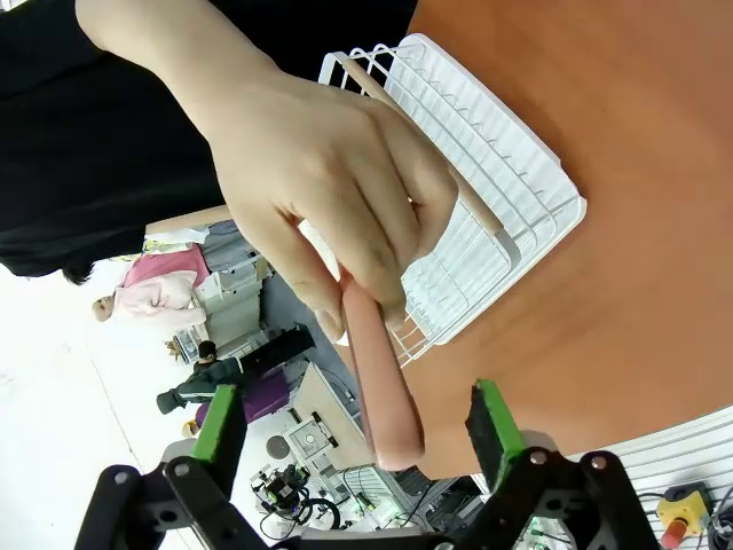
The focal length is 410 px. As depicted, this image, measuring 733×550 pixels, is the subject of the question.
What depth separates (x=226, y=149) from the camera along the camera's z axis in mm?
208

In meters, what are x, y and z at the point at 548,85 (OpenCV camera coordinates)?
(0.185, -0.204, 0.366)

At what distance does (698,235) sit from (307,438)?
2.443 metres

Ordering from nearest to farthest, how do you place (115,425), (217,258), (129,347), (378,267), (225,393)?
(225,393) < (378,267) < (217,258) < (115,425) < (129,347)

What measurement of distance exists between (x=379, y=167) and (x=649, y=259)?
319 millimetres

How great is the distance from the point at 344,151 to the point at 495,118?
1.027 feet

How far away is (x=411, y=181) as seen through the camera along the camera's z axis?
20.7 centimetres

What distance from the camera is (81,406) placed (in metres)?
3.526

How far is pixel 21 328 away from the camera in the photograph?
3126mm

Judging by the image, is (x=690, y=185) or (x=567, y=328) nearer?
(x=690, y=185)

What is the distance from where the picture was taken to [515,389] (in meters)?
0.617

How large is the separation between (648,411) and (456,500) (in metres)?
2.026

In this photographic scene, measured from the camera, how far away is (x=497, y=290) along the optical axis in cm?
55.9

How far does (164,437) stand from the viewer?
146.20 inches

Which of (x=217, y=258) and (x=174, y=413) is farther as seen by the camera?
(x=174, y=413)

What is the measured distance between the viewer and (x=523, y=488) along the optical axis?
0.277 feet

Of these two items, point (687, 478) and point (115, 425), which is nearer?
point (687, 478)

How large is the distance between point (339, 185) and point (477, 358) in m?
0.548

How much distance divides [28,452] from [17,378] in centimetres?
83.2

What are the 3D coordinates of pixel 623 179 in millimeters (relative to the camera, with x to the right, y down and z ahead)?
(249, -102, 343)

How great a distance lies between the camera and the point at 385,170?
7.81 inches

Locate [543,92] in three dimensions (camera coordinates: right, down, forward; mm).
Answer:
(182, -199, 374)

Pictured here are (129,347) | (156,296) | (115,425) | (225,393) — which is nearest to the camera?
(225,393)
